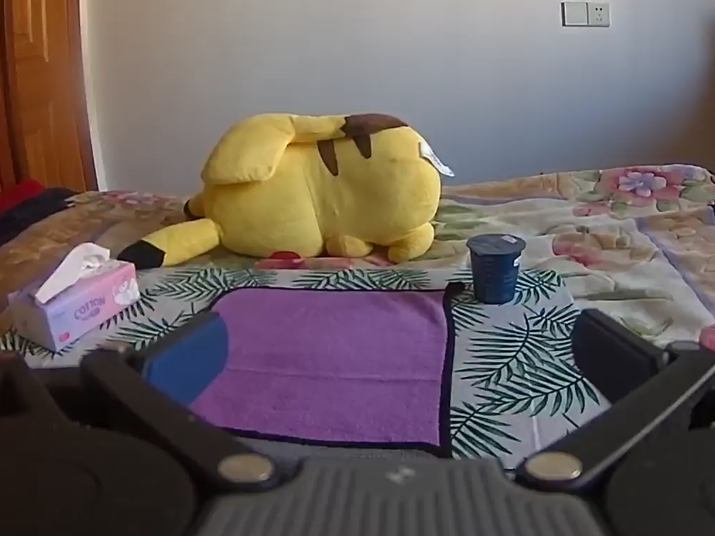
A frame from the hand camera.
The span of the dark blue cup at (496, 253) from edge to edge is 0.05 m.
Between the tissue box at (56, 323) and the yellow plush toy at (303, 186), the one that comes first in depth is the tissue box.
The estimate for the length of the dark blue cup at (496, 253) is 0.08 m.
